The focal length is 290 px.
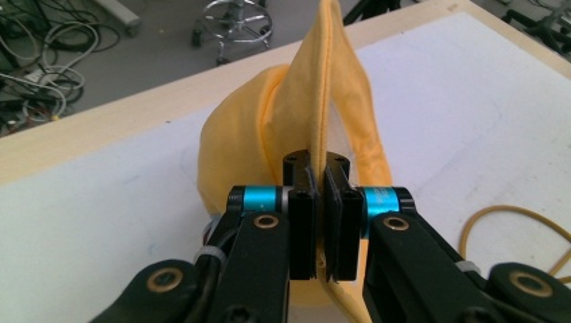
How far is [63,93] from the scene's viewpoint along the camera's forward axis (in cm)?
106.6

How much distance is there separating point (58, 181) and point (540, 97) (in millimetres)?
632

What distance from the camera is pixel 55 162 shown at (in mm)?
280

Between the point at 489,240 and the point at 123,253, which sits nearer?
the point at 123,253

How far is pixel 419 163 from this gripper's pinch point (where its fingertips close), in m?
0.262

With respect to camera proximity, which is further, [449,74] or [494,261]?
[449,74]

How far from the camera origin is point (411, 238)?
65mm

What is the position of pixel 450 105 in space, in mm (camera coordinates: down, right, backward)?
(-77, 226, -399)

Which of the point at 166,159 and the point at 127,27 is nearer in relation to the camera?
the point at 166,159

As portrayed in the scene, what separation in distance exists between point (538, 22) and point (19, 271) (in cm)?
275.7

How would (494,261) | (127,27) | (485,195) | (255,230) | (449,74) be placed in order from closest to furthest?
(255,230) → (494,261) → (485,195) → (449,74) → (127,27)

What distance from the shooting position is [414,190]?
12.21 inches

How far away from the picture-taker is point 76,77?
1.116 m

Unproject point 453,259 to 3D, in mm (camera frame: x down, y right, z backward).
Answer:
(21, 36, -62)

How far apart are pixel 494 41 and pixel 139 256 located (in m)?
0.639

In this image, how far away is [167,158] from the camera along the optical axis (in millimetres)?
282

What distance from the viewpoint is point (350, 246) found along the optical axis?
8.3 cm

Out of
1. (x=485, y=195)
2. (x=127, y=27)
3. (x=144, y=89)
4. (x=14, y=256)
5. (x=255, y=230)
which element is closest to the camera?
(x=255, y=230)

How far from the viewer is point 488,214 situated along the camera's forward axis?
1.013ft

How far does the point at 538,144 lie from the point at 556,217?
0.110m

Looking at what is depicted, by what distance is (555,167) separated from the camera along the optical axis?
367 mm

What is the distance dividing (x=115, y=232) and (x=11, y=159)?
140 millimetres

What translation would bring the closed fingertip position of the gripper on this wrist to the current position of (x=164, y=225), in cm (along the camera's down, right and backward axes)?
(4.7, -11.2, -13.3)

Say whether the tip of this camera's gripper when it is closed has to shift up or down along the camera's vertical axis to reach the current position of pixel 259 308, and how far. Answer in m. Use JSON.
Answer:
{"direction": "down", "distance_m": 0.016}

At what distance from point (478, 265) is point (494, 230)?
0.049 m

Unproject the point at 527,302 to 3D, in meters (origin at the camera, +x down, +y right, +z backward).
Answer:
(0.024, 0.042, -0.050)

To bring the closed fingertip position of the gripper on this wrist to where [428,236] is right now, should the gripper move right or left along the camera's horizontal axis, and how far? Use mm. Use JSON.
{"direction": "right", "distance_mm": 23}
